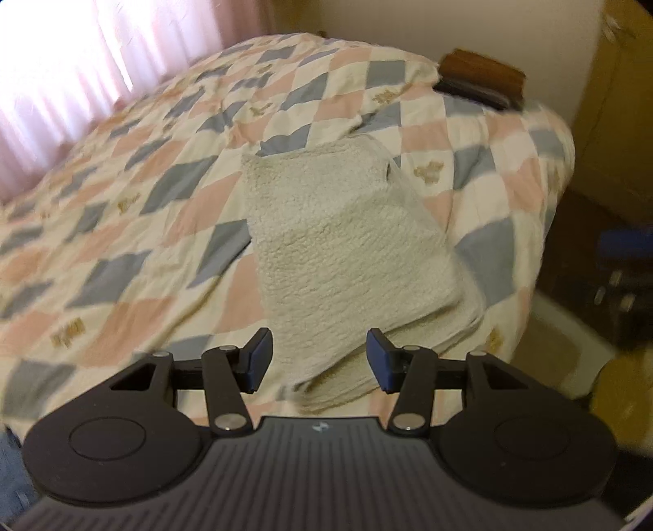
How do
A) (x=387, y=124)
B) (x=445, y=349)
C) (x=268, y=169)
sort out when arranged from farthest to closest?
(x=387, y=124) → (x=268, y=169) → (x=445, y=349)

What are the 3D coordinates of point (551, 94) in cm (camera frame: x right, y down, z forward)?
(135.4, -97.4, 119.7)

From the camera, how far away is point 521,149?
561 mm

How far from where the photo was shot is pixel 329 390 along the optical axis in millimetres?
341

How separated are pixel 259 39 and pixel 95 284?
1.410 meters

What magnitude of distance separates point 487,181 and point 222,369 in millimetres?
594

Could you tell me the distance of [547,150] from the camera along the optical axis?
1.783 feet

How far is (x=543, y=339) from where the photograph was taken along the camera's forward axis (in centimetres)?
81.8

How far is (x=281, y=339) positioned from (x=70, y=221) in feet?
2.292

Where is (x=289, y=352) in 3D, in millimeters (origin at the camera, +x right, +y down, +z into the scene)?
(-40, 115, 371)

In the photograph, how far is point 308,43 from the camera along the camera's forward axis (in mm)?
1081

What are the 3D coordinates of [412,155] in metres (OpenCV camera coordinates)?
(0.186, -0.215, 0.574)

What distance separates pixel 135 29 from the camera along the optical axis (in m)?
1.102

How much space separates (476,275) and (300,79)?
2.650 feet

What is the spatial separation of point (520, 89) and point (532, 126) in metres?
0.124

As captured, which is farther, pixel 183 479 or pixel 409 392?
pixel 409 392

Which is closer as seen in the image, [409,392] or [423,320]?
[409,392]

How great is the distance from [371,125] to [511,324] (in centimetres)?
54.7

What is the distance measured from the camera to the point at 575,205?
117.4 cm

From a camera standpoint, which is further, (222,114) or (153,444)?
(222,114)

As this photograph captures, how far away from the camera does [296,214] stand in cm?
47.2

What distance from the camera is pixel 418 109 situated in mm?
706

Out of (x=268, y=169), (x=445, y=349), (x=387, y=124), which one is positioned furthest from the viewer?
(x=387, y=124)
